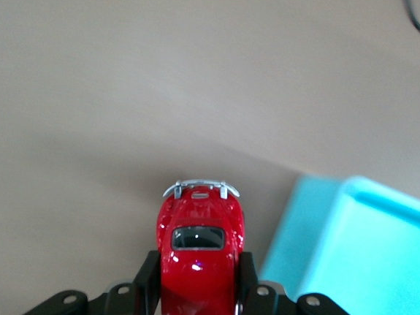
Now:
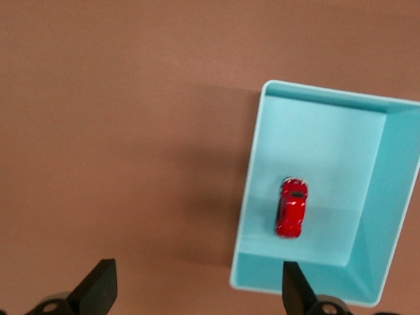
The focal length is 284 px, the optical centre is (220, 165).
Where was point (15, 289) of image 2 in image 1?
out of view
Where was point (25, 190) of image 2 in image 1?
out of view
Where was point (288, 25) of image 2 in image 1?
[362, 81]
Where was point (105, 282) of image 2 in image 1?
on the gripper
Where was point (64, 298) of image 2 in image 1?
on the gripper
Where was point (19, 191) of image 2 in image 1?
out of view
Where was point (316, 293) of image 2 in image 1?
on the gripper
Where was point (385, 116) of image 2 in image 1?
out of view
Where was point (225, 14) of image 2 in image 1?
[272, 38]
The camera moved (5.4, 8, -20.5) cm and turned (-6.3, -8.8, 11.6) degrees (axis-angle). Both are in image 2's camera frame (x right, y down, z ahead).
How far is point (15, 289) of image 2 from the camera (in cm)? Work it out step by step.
Match in image 1: out of view, so can't triangulate
Depth by eye: about 56.5 cm
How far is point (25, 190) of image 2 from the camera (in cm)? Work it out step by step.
Match in image 1: out of view, so can't triangulate
Depth by eye: about 52.3 cm
